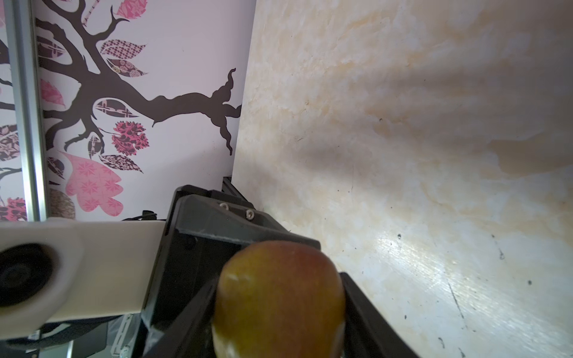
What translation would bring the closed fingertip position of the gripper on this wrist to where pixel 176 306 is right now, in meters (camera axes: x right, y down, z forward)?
(-0.060, 0.022, 0.021)

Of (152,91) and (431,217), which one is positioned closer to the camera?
(431,217)

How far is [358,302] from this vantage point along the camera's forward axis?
0.08m

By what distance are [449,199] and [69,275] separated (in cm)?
26.6

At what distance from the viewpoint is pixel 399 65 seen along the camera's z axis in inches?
8.79

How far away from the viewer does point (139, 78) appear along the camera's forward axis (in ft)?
1.68

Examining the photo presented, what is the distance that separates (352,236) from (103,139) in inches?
24.60

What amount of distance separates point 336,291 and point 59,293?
0.11m

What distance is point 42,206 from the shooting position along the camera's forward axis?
19.21 inches

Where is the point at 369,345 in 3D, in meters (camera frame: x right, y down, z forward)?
(0.029, 0.052, 0.065)

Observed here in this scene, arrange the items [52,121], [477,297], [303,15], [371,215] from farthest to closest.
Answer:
[52,121] → [303,15] → [371,215] → [477,297]

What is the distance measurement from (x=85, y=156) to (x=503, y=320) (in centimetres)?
77.2

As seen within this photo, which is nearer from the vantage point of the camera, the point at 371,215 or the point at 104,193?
the point at 371,215

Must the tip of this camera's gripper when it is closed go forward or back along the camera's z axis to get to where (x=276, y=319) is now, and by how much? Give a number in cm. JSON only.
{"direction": "back", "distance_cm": 2.8}

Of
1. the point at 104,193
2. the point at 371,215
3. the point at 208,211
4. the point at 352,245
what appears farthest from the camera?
the point at 104,193

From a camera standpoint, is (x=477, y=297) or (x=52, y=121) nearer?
(x=477, y=297)

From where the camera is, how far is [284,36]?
1.352ft

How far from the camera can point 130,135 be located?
54.0cm

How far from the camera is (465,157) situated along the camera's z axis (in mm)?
176

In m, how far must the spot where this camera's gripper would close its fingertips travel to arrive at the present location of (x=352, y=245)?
0.20

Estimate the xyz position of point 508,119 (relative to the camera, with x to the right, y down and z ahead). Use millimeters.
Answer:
(178, -38, 155)

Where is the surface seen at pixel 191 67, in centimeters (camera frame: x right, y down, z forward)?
(-24.1, -26.8, 55.3)

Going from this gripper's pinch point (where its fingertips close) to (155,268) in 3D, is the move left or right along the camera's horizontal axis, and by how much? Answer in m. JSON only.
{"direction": "left", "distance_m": 0.079}

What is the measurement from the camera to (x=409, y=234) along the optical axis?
211 mm

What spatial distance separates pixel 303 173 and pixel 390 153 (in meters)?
0.15

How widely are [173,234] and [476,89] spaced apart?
0.26 metres

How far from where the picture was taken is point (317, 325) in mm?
67
